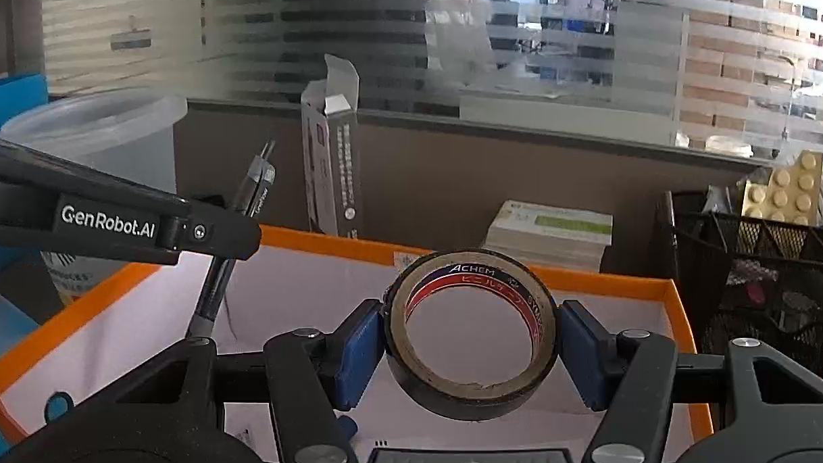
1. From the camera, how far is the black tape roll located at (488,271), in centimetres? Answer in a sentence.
Measured from the camera, the black tape roll located at (488,271) is 14.7 centimetres away.
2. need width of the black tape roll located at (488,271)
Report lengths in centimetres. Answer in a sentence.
The real-world width of the black tape roll located at (488,271) is close to 4.4 centimetres.
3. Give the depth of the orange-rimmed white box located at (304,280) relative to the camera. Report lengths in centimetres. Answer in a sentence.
Measured from the camera, the orange-rimmed white box located at (304,280) is 29.1 centimetres away.
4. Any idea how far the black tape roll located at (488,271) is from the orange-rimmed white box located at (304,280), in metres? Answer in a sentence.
The Euclidean distance from the black tape roll located at (488,271) to the orange-rimmed white box located at (304,280) measures 0.180 metres.
